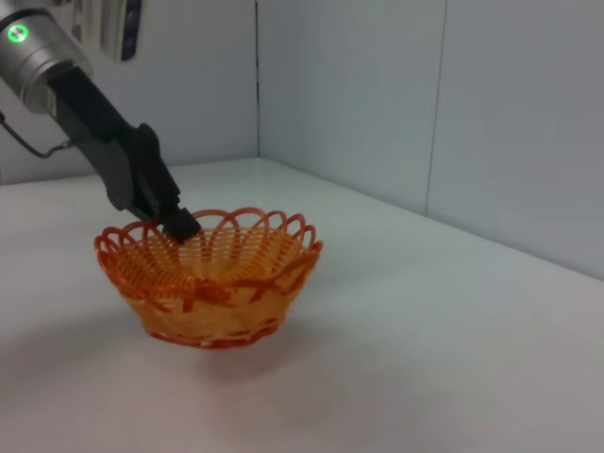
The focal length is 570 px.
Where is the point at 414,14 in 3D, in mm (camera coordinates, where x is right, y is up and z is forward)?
(125, 250, 676)

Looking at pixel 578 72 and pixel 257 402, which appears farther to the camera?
pixel 578 72

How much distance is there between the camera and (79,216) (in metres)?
0.682

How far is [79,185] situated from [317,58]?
1.282 feet

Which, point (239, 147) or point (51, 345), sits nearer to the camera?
point (51, 345)

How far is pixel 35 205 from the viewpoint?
0.723m

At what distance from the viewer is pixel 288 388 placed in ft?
1.171

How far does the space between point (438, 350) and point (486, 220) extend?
0.882 ft

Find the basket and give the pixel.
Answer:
(209, 277)

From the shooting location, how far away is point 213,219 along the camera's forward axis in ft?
2.220

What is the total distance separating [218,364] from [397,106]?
45.5 cm

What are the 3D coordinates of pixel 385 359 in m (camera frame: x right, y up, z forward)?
(0.053, -0.090, 0.391)

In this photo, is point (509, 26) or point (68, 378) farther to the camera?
point (509, 26)

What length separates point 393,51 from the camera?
2.348 ft

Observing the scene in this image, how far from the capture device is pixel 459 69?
0.632 meters

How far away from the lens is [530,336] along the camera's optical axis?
16.66 inches

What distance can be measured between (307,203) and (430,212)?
0.524 ft

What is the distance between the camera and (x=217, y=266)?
42.4cm
